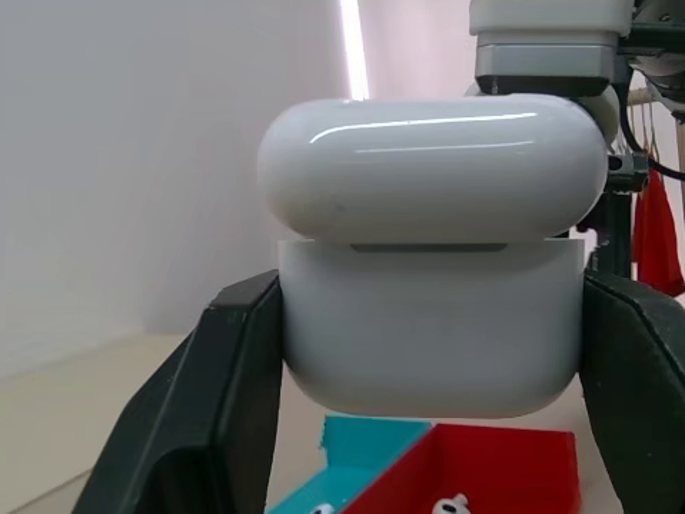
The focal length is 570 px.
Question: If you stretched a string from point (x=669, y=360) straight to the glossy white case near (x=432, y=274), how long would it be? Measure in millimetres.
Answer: ~35 mm

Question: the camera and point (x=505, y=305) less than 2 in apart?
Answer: no

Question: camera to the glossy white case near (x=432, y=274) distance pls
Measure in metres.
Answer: ~0.09 m

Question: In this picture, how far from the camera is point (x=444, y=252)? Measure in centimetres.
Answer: ~9 cm

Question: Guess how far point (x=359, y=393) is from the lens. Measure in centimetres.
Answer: ~9 cm

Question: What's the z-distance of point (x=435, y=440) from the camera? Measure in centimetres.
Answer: ~31 cm

